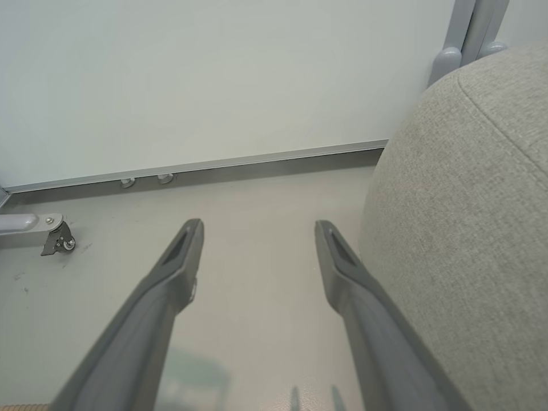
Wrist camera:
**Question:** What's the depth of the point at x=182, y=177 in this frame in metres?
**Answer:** 0.669 m

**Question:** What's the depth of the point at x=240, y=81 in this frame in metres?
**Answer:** 0.452 m

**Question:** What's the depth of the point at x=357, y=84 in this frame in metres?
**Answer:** 0.466 m

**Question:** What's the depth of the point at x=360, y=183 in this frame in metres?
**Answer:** 0.580 m

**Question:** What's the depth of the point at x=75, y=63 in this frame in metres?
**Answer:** 0.414 m

